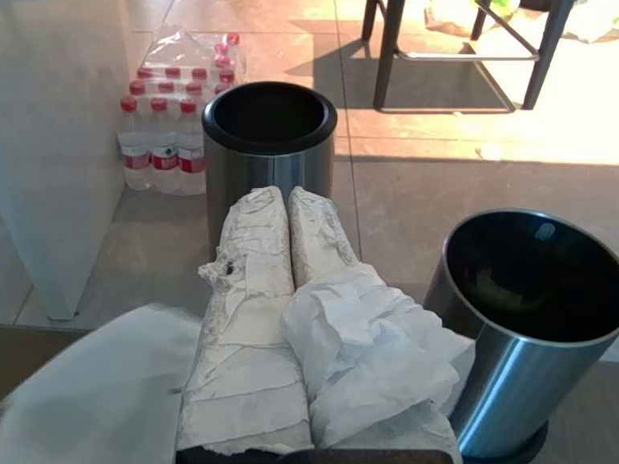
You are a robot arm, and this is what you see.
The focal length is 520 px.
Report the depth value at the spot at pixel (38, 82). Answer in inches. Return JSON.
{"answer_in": 28.7}
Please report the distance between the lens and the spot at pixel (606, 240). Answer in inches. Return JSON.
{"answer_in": 44.8}
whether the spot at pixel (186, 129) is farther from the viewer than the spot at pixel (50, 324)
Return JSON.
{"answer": true}
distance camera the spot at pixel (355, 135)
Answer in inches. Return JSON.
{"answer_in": 53.8}
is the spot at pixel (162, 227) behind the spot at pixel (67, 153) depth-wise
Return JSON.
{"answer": true}
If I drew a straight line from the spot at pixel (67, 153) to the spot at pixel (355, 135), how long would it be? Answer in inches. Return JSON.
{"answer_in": 29.7}
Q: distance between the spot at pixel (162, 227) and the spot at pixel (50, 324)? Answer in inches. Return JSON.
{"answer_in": 12.0}
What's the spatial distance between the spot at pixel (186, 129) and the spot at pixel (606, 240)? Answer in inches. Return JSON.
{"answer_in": 35.0}
